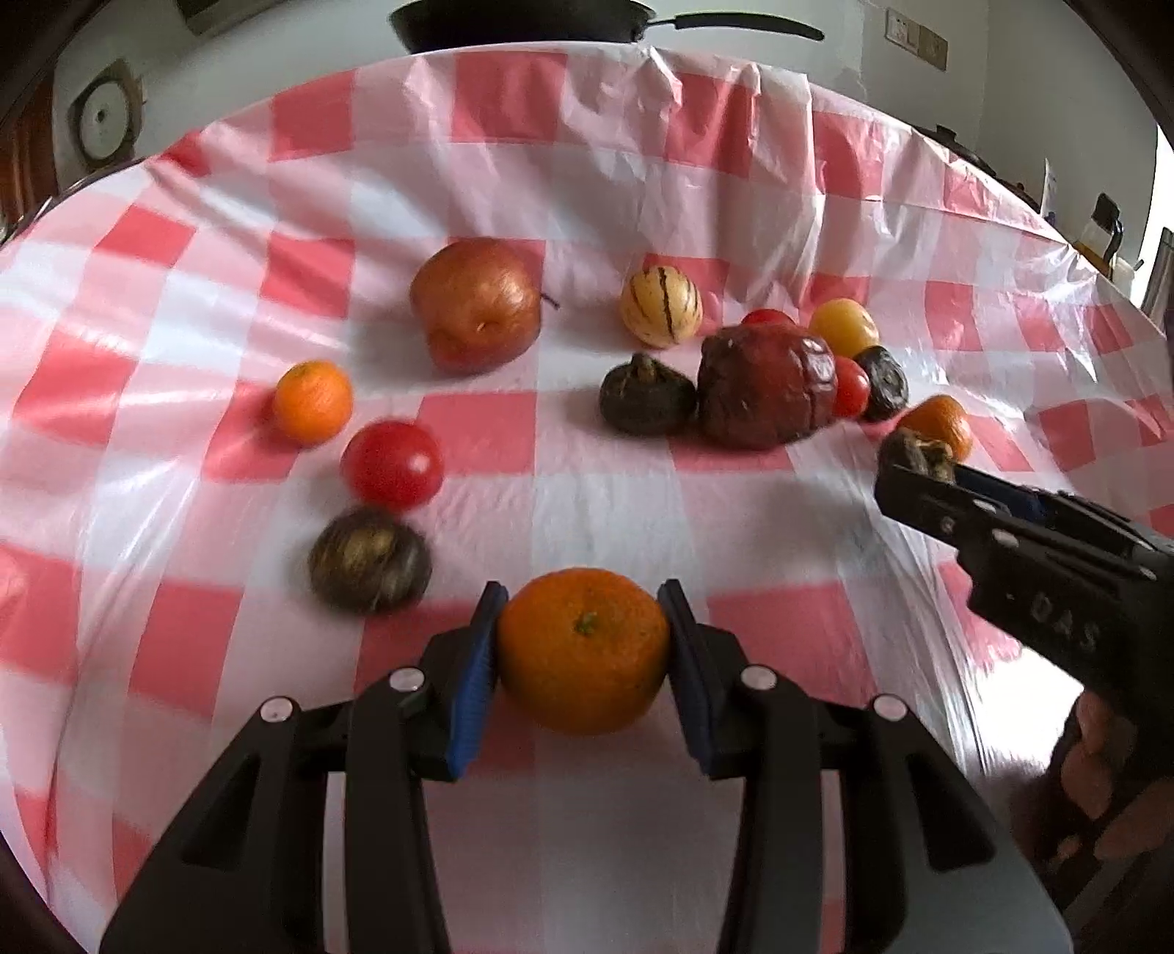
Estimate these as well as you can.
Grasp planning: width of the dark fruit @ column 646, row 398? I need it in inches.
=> Roughly 1.6 in
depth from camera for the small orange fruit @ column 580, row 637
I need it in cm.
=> Roughly 9.2 cm
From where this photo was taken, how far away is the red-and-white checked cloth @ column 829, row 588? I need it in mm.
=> Roughly 146 mm
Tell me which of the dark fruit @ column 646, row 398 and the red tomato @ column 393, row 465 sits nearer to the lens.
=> The red tomato
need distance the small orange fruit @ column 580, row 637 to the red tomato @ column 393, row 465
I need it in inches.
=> Roughly 3.6 in
